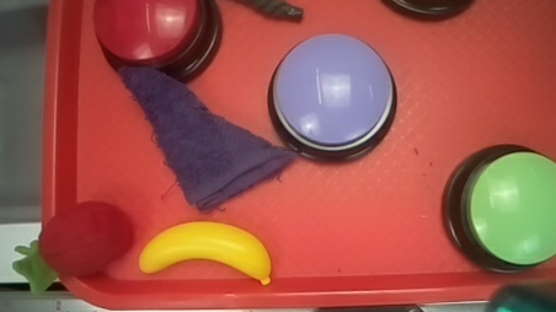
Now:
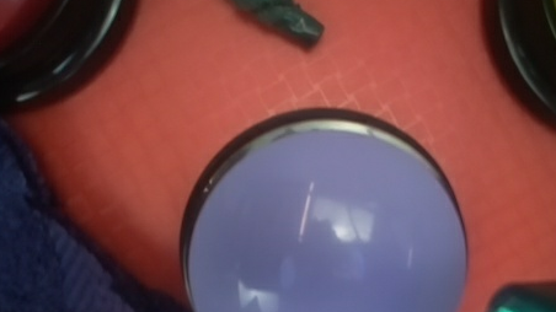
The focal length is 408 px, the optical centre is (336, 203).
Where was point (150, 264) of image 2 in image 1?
[257, 132]
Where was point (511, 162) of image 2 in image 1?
[406, 42]
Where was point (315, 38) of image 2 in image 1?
[300, 15]
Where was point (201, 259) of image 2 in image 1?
[281, 98]
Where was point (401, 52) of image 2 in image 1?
[339, 11]
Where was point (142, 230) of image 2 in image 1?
[249, 118]
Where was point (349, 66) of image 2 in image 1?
[318, 23]
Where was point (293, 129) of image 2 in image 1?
[301, 43]
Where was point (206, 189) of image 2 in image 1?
[274, 79]
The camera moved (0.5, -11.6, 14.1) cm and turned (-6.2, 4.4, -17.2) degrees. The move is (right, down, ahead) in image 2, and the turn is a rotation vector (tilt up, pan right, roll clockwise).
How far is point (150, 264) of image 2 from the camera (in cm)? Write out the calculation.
Match in image 1: (257, 132)
Lens distortion: small
Corrected for the turn = (257, 132) rotated by (6.2, -4.4, 17.2) degrees = (254, 58)
Parallax in y = 58 - 264 = -206 px
Pixels from centre = 58 - 203 = -145 px
Depth = (focal length * move down - pixels from centre * move ahead) / parallax = (408 * (-11.6) - (-145) * 14.1) / (-206) = (-4732.8 - (-2044.5)) / (-206) = -2688.3 / (-206) = 13.1 cm
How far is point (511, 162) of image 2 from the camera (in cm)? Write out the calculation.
Match in image 1: (406, 42)
Lens distortion: small
Corrected for the turn = (406, 42) rotated by (6.2, -4.4, 17.2) degrees = (429, 17)
Parallax in y = 17 - 162 = -145 px
Pixels from centre = 17 - 203 = -186 px
Depth = (focal length * move down - pixels from centre * move ahead) / parallax = (408 * (-11.6) - (-186) * 14.1) / (-145) = (-4732.8 - (-2622.6)) / (-145) = -2110.2 / (-145) = 14.6 cm
